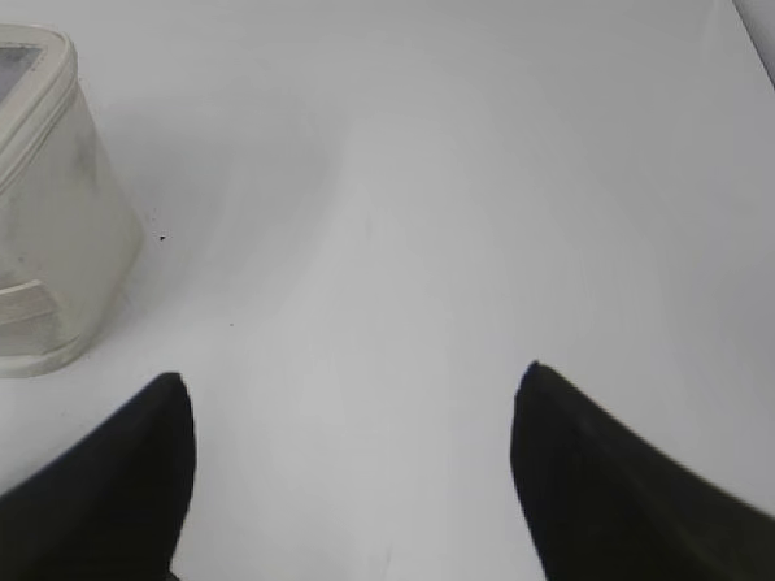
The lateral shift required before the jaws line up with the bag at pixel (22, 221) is 0.150 m to the left.
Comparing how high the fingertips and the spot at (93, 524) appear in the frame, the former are higher.
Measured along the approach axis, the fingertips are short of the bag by 0.187 m.
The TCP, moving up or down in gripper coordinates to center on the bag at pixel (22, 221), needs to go 0.021 m down.
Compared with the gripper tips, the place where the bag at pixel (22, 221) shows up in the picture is higher.
